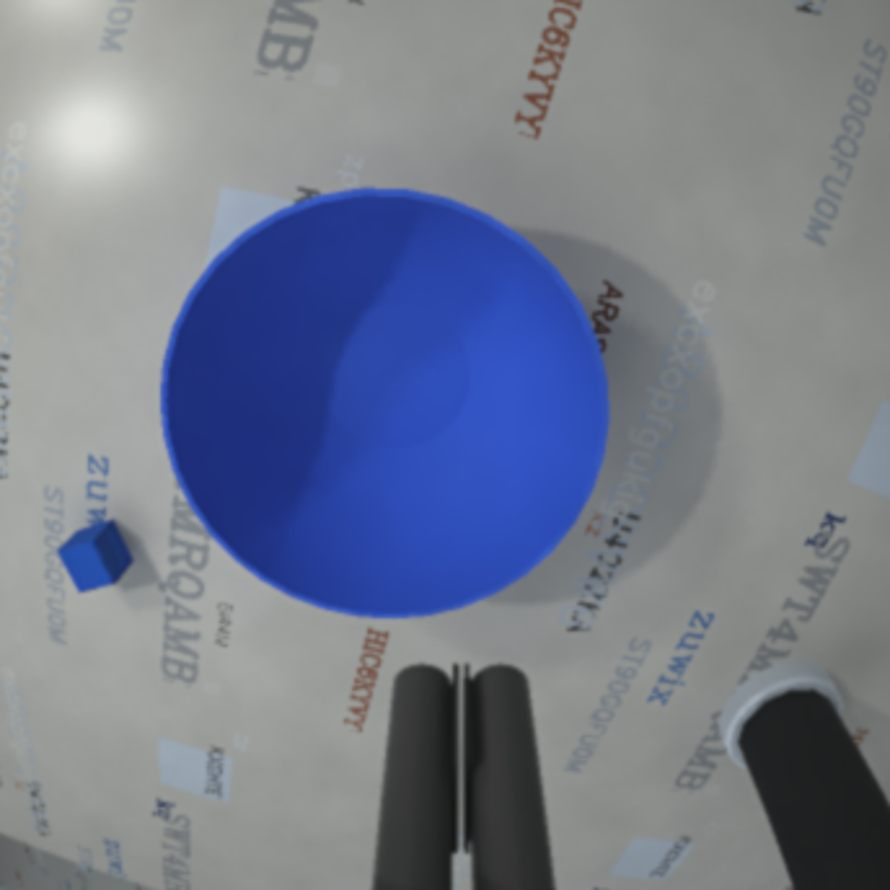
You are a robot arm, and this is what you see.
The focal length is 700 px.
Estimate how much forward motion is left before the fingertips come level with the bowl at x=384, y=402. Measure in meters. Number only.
0.252
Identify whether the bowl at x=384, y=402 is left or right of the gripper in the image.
left
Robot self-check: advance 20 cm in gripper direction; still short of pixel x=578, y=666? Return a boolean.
true
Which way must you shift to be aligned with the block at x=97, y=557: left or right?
left
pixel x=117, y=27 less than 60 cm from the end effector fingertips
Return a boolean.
true
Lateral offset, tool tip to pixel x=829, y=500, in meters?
right 0.224
